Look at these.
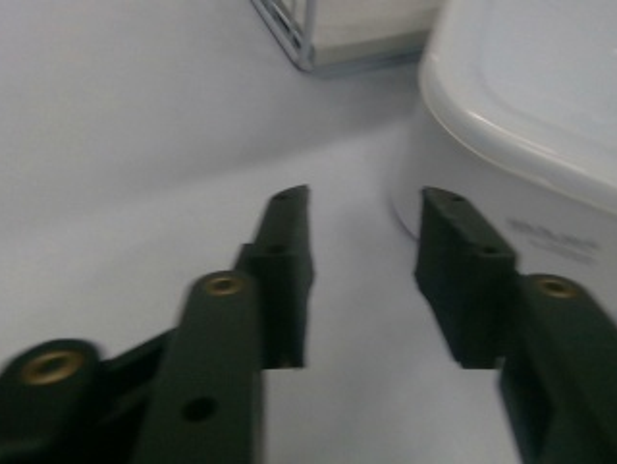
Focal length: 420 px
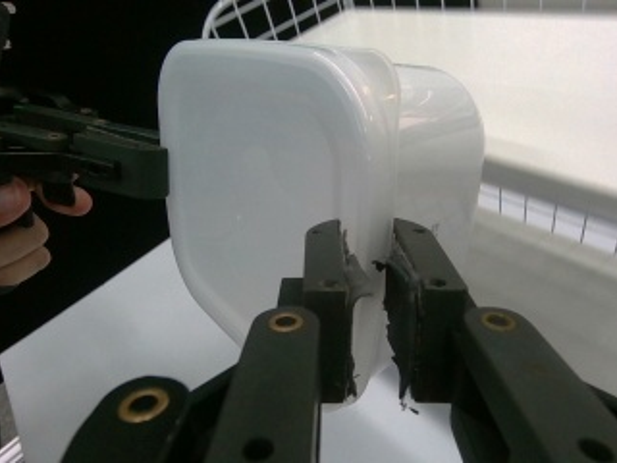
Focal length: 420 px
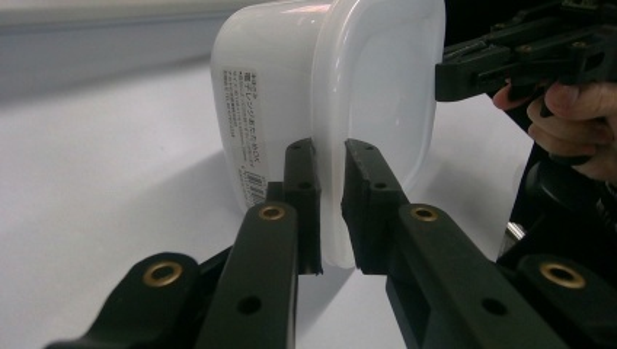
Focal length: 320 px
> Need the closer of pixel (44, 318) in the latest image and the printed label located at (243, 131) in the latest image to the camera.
pixel (44, 318) in the latest image
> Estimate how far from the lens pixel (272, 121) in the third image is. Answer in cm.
14.0
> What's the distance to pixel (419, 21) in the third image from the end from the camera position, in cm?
20.7
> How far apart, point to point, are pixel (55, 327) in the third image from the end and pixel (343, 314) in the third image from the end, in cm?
8.6
